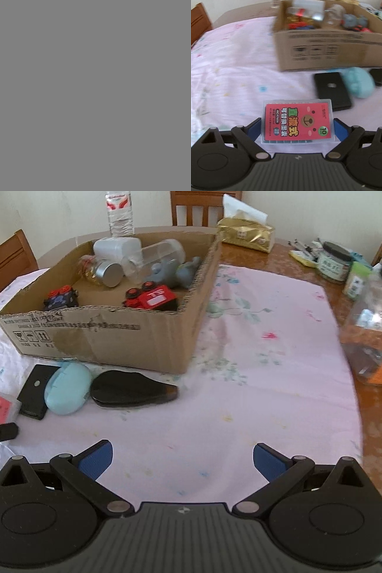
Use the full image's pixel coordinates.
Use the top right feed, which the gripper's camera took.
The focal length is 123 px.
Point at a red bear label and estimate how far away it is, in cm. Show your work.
Position in the image: (298, 122)
Opposite edges: (264, 122), (329, 121)
Span in pixels = √((329 − 264)² + (122 − 121)²) = 65 px
True span ≈ 7.5 cm
Distance from the camera = focal length × true span ÷ span in pixels = 123 × 7.5 ÷ 65 = 14.2 cm
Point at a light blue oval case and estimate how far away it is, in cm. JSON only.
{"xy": [359, 83], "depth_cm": 16.6}
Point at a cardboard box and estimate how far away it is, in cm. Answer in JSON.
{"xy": [340, 52], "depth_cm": 18.0}
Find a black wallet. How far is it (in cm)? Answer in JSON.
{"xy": [332, 90], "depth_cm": 17.5}
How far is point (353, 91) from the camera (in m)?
0.171
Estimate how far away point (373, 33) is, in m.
0.149
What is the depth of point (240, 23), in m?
0.339
